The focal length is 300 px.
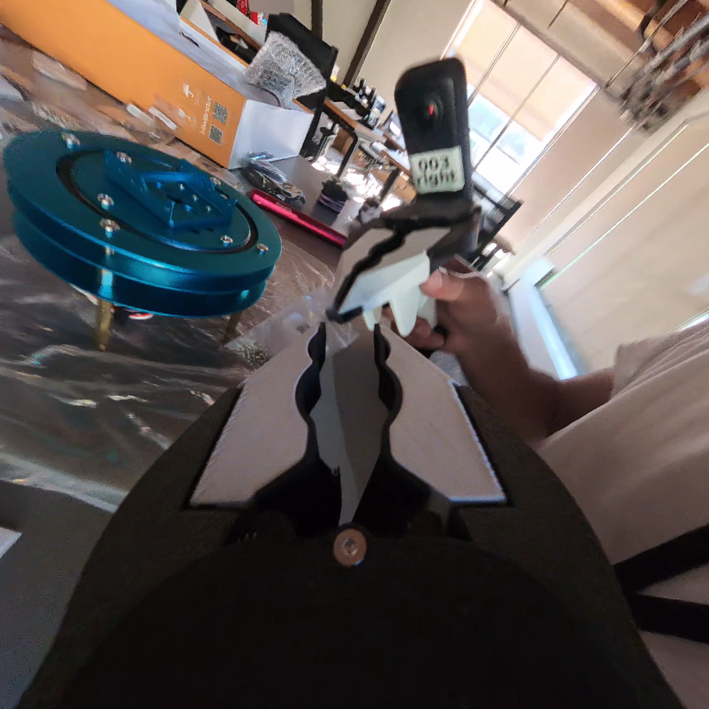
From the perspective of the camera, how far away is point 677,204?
272.4 cm

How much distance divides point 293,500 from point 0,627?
109 mm

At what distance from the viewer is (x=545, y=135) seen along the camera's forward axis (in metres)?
4.817

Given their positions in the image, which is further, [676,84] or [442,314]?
[676,84]

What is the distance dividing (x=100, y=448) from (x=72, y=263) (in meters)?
0.082

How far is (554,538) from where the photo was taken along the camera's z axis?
57mm

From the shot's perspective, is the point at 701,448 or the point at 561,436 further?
the point at 561,436

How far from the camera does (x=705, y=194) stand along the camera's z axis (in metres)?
2.475

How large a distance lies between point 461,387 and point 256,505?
0.219 ft

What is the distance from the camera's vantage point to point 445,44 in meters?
4.731

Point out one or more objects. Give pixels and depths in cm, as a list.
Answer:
- orange box (126, 76): 35.7 cm
- blue round plate assembly (141, 226): 13.4 cm

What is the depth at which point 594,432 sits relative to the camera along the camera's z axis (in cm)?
25.5

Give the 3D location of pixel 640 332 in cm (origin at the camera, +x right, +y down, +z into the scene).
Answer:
(199.4, -15.1, 207.4)

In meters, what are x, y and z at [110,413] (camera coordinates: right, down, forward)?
(-0.119, 0.029, 0.145)

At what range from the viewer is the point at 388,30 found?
16.146 feet

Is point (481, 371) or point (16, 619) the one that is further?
point (481, 371)

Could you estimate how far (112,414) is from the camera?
0.145m

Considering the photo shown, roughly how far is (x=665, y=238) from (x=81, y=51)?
3755mm
